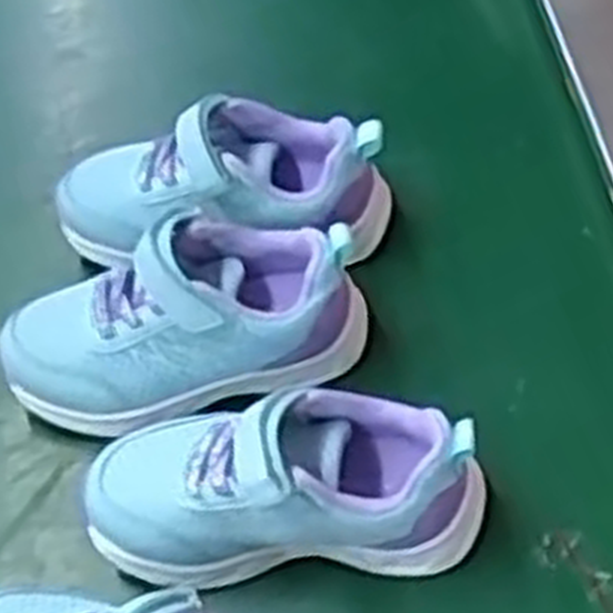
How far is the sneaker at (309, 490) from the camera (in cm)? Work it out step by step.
Edges: (82, 500), (485, 477)
True span across the line of sight ≈ 16.3 cm
Apparent span = √((485 − 82)² + (500 − 477)²) = 404 px
Focal length ≈ 1180 px
Depth = focal length × true span ÷ apparent span = 1180 × 16.3 ÷ 404 = 47.6 cm
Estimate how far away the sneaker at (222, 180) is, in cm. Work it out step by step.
Edges: (54, 197), (391, 192)
True span across the line of sight ≈ 16.8 cm
Apparent span = √((391 − 54)² + (197 − 192)²) = 337 px
Depth = focal length × true span ÷ apparent span = 1180 × 16.8 ÷ 337 = 58.8 cm
